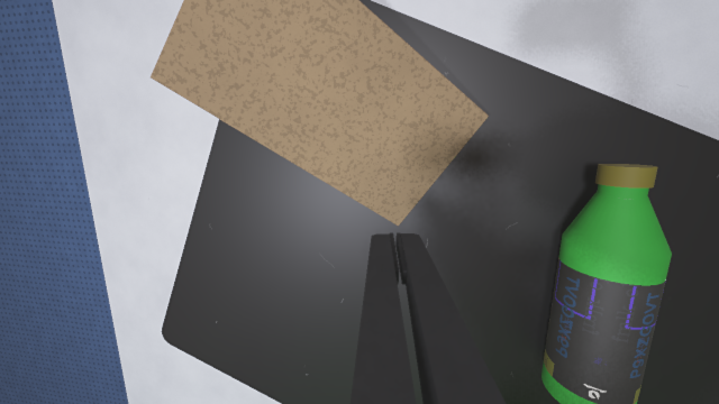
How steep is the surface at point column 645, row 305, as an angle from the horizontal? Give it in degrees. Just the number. 15
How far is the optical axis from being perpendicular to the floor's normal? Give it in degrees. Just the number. 74
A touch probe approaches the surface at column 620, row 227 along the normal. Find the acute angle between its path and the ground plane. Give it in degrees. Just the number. 55
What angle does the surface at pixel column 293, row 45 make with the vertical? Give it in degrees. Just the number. 68
